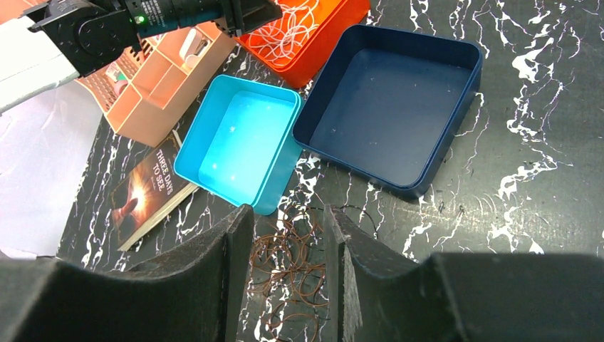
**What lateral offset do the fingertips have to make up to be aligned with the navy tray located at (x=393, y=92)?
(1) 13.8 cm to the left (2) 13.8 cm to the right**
2

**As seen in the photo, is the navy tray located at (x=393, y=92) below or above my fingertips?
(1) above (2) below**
1

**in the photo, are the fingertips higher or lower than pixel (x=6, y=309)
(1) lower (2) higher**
2

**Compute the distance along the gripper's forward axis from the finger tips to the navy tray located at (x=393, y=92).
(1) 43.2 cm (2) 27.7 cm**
2

